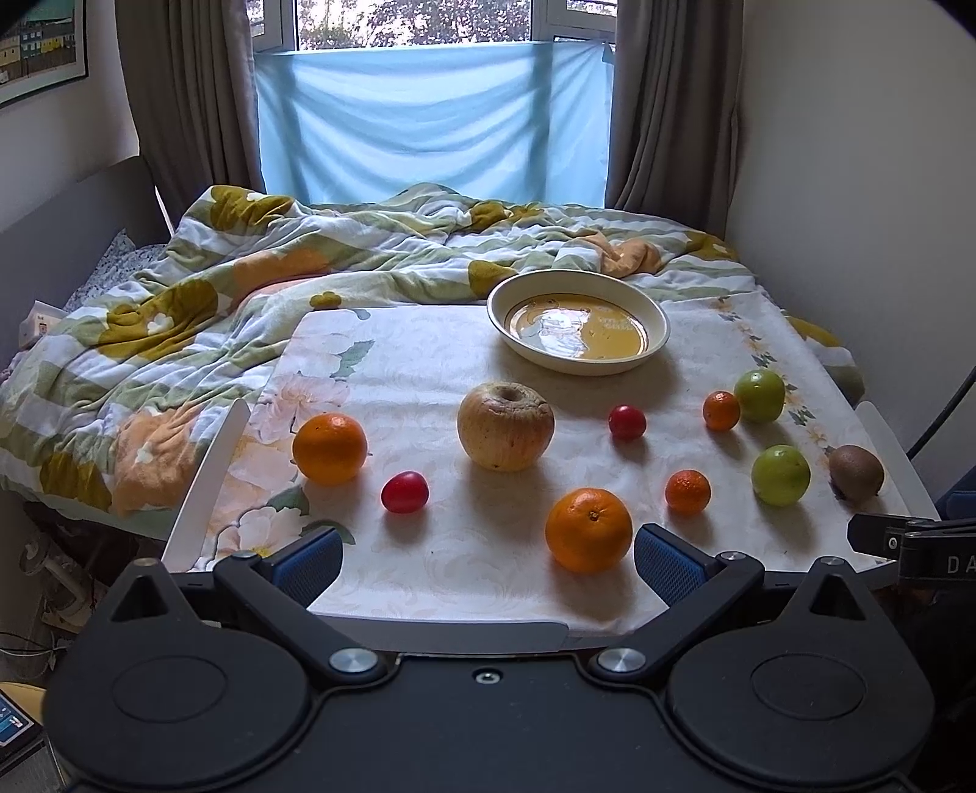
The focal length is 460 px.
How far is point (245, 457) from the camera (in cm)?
35.0
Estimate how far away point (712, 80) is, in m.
1.037
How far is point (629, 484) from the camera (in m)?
0.340
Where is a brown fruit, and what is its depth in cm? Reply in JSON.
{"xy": [855, 469], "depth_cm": 30.7}
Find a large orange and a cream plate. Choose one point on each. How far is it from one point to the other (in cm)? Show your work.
Large orange: pixel (587, 527), depth: about 26.7 cm
Cream plate: pixel (523, 287), depth: about 51.9 cm
Difference across the image: about 22.6 cm
Depth difference = 51.9 - 26.7 = 25.2 cm
Straight-line distance = sqrt(difference across the image^2 + depth difference^2) = sqrt(22.6^2 + 25.2^2) = 33.8 cm
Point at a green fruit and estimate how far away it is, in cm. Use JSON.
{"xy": [781, 472], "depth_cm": 29.9}
